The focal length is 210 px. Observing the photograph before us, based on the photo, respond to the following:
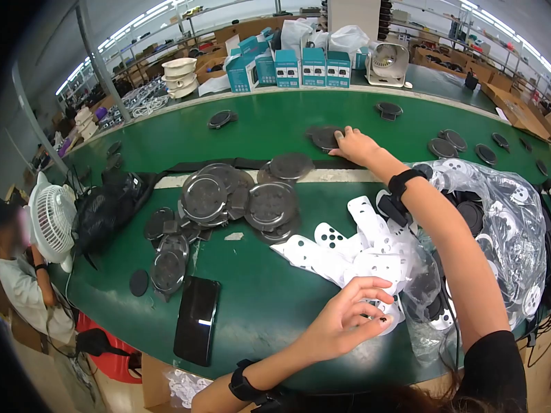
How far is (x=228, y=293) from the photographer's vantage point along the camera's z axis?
1.087ft

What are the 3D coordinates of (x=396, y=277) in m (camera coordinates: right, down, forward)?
(0.182, 0.110, 0.273)

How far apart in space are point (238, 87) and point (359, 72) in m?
0.51

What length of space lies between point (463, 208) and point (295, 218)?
14.02 inches

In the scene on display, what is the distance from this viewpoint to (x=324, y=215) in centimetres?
38.1

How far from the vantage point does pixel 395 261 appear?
0.916ft

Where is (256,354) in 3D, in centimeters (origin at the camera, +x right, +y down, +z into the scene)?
(-3.7, 22.9, 27.1)

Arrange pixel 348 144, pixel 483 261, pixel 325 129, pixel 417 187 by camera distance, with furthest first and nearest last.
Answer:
1. pixel 325 129
2. pixel 348 144
3. pixel 417 187
4. pixel 483 261

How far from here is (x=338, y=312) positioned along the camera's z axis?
0.656 ft

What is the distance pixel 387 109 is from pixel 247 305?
621 millimetres

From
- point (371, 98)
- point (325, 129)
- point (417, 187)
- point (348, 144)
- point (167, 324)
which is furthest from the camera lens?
point (371, 98)

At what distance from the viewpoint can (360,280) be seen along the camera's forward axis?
0.21 meters

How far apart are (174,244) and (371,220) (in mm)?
377

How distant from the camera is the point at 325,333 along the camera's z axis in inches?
7.34

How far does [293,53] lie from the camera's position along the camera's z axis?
0.58 m

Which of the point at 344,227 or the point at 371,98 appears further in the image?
the point at 371,98

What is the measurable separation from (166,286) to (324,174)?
1.273 ft

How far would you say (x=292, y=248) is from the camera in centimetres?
35.5

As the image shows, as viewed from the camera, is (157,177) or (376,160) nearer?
(376,160)

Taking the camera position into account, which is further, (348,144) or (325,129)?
(325,129)

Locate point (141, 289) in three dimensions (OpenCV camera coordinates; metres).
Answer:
(-0.284, 0.169, 0.352)

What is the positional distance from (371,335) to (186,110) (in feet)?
3.40

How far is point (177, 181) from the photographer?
1.659 feet
